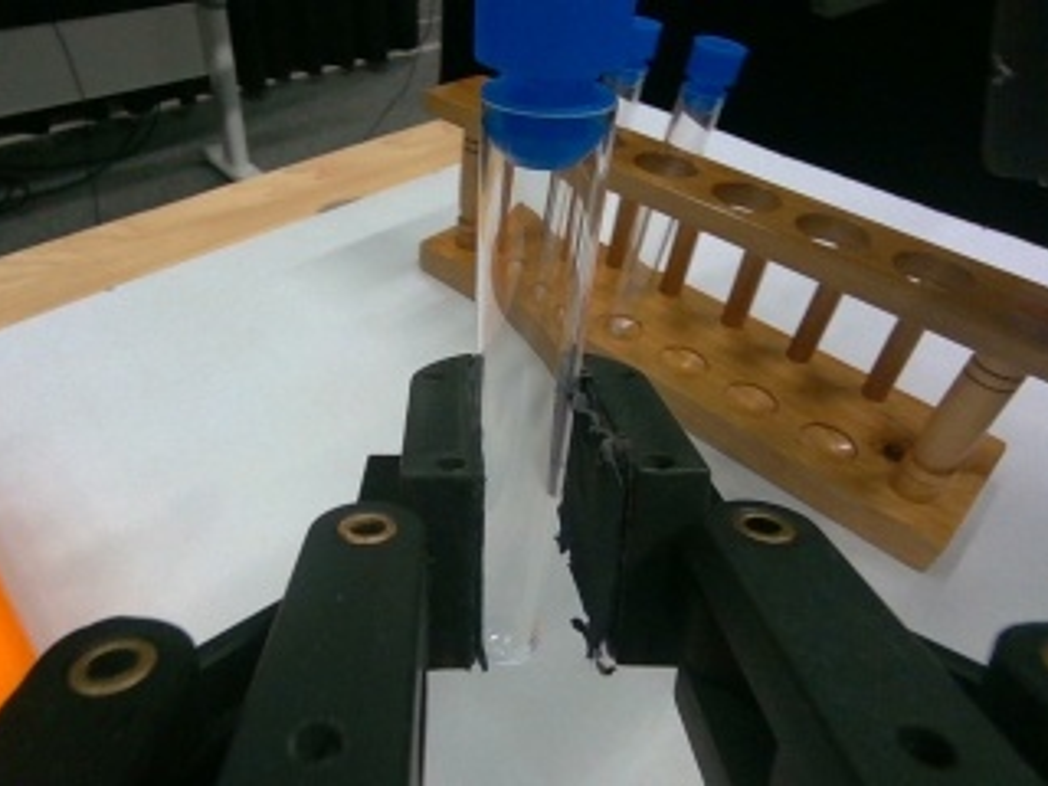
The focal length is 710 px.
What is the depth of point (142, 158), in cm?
180.7
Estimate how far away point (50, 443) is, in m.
0.251
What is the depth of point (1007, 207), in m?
0.817
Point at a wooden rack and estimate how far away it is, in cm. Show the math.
Location: (885, 460)
Edges: (775, 481), (873, 224)
Span in the image = √((873 - 775)² + (481 - 224)²) = 275 px
True span ≈ 9.0 cm
Distance from the camera = focal length · true span / span in the image = 710 · 9.0 / 275 = 23.2 cm
